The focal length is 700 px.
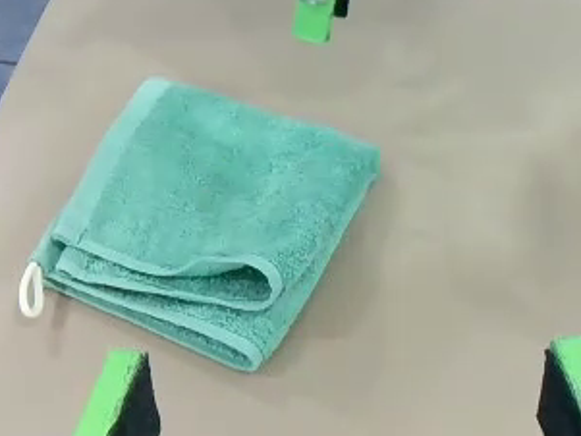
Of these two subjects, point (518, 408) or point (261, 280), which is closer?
point (518, 408)

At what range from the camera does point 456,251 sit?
0.442 metres

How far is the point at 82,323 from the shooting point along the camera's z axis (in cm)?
41.5

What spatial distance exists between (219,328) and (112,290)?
2.92 inches

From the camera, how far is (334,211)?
45.0 centimetres

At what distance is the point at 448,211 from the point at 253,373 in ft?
0.564

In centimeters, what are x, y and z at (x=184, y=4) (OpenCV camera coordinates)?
(-9.8, -19.1, 60.8)

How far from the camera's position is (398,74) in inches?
21.49

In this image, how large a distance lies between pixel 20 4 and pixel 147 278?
202.3 centimetres

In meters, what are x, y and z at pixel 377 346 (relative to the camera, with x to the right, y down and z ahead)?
(0.050, 0.075, 0.403)

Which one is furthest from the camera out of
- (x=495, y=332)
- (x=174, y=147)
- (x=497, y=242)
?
(x=174, y=147)

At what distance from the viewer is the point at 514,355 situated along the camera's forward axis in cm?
39.6

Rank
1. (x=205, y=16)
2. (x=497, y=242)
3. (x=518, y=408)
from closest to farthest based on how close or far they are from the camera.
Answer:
(x=518, y=408) → (x=497, y=242) → (x=205, y=16)

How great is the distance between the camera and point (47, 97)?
539mm

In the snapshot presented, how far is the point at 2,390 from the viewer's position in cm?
38.7

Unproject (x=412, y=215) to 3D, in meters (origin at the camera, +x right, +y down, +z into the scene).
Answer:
(0.081, -0.002, 0.462)

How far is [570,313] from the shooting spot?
1.349 ft

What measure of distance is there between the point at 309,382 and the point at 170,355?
3.25 inches

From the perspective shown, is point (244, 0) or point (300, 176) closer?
point (300, 176)

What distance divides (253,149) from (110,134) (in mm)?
101

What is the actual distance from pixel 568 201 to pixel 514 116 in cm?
8.7

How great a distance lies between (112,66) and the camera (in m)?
0.558

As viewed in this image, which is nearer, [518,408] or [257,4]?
[518,408]
